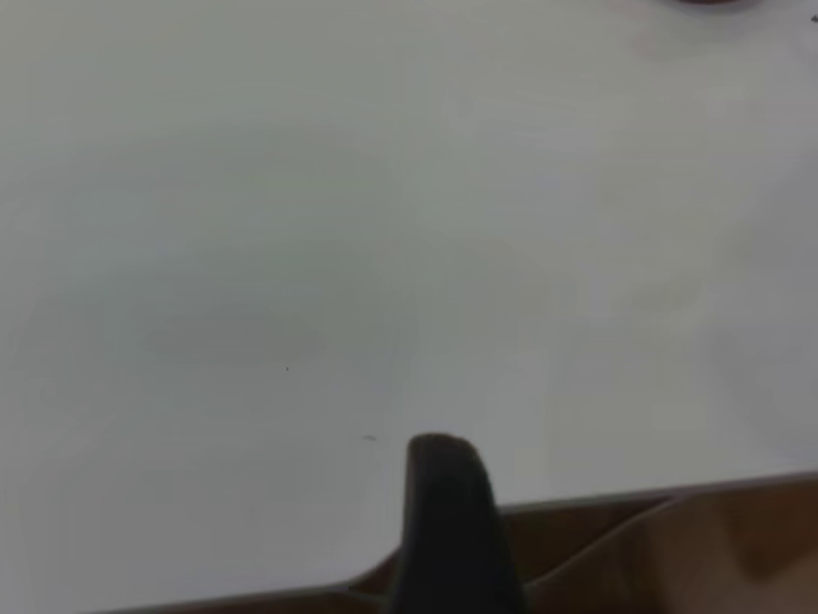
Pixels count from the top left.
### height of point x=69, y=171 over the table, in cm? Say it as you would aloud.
zero centimetres

